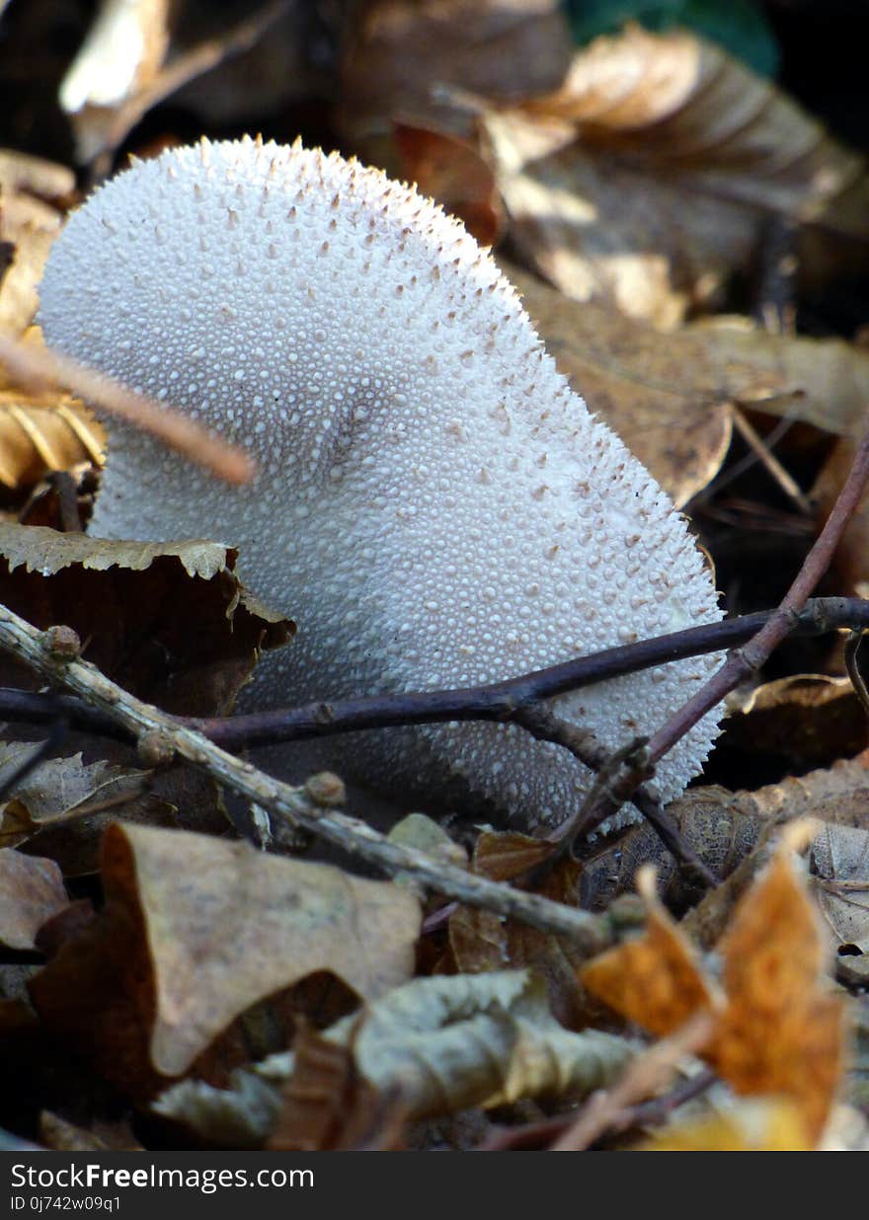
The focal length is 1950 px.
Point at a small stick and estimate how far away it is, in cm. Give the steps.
Position in the image: (635, 1086)
Edge pixels: (551, 1151), (712, 1018)
Size in pixels = √((712 - 551)² + (1151 - 1018)²) = 209 px
Real size ≈ 1.3 cm
Depth = focal length · real size / size in pixels = 1950 · 1.3 / 209 = 12.1 cm
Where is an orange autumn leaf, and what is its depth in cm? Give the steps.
Position in the image: (755, 987)
Edge pixels: (639, 887), (841, 1068)
Size in pixels = √((841 - 639)² + (1068 - 887)²) = 271 px
Real size ≈ 1.8 cm
Depth = focal length · real size / size in pixels = 1950 · 1.8 / 271 = 13.0 cm
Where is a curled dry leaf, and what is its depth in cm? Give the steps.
Position in the image: (425, 1058)
Edge pixels: (158, 1105), (622, 1039)
Size in pixels = √((622 - 158)² + (1105 - 1039)²) = 469 px
Real size ≈ 3.3 cm
Depth = focal length · real size / size in pixels = 1950 · 3.3 / 469 = 13.7 cm
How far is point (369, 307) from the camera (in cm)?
17.7
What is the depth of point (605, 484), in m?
0.181
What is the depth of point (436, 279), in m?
0.181
